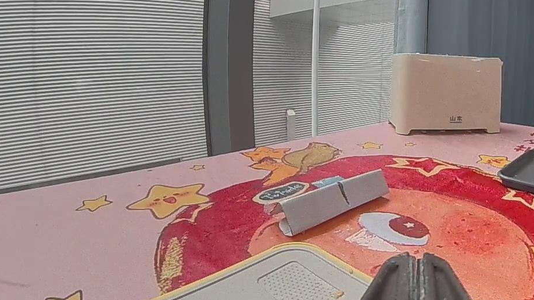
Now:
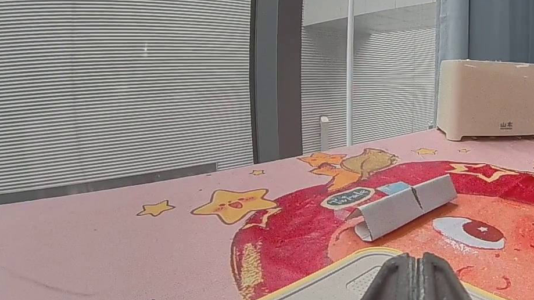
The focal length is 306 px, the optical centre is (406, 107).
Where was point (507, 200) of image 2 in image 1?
[442, 195]
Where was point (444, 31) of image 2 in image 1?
[402, 24]
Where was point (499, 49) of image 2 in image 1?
[457, 43]
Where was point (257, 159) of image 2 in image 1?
[209, 154]
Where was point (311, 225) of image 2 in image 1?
[238, 220]
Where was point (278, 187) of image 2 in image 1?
[214, 182]
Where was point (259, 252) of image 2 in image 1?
[183, 246]
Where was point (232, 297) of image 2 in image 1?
[150, 289]
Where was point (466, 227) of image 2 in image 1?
[392, 223]
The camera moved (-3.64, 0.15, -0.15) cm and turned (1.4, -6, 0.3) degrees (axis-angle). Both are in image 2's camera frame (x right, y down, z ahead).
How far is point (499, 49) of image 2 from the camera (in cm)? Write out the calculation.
Match in image 1: (457, 43)
Lens distortion: small
Corrected for the turn = (457, 43) rotated by (-1.4, 6, -0.3) degrees = (490, 49)
Shift in x = 490 - 499 = -9 px, too small to triangulate
Estimated depth ≈ 104.3 cm
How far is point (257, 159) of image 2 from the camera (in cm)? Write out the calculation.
Match in image 1: (209, 154)
Lens distortion: too large to triangulate
Estimated depth ≈ 76.3 cm
